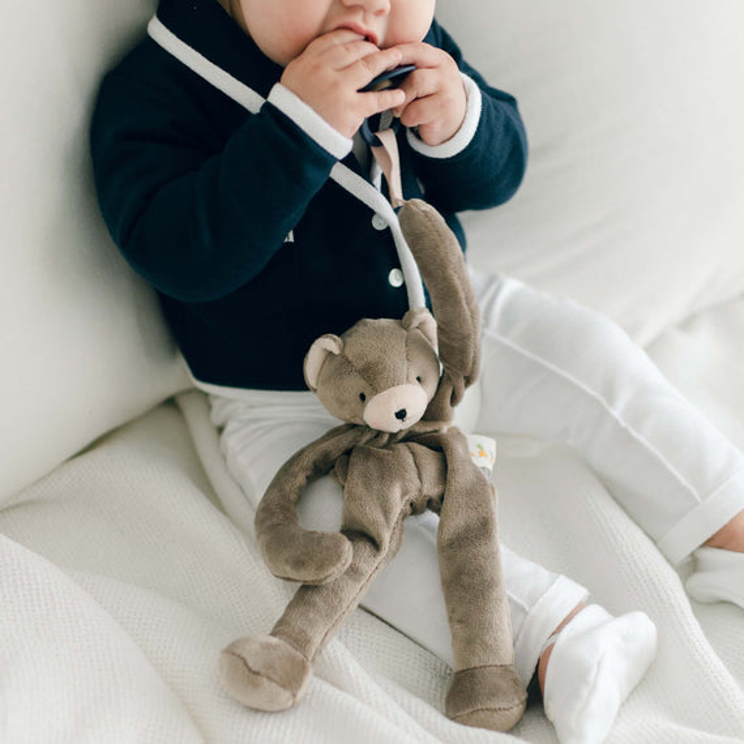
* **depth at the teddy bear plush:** 31.5 in
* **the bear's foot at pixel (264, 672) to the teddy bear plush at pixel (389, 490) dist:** 5.4 in
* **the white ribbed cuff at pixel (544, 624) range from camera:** 31.5 in
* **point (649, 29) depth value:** 38.5 in
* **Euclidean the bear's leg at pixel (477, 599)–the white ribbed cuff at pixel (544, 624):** 2.0 in
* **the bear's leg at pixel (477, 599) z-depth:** 30.8 in
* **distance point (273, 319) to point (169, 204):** 4.7 in
